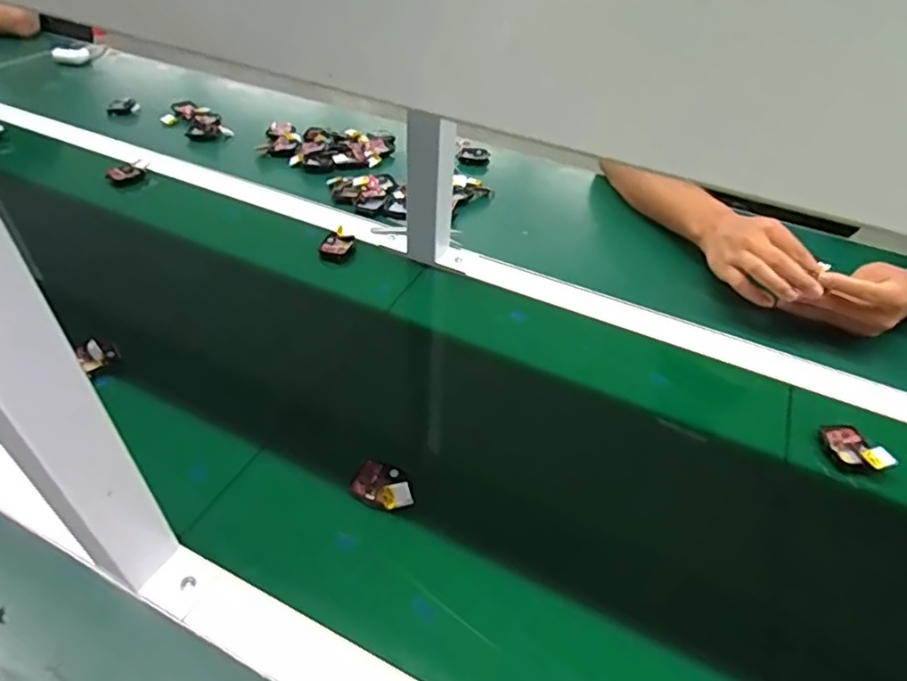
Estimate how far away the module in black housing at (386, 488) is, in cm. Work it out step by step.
Opposite edges: (349, 487), (411, 487)
Physical span ~ 5.0 cm
Span in the image = 411 - 349 = 62 px
Focal length ~ 580 px
Depth = focal length * physical span / span in the image = 580 * 5.0 / 62 = 46.8 cm
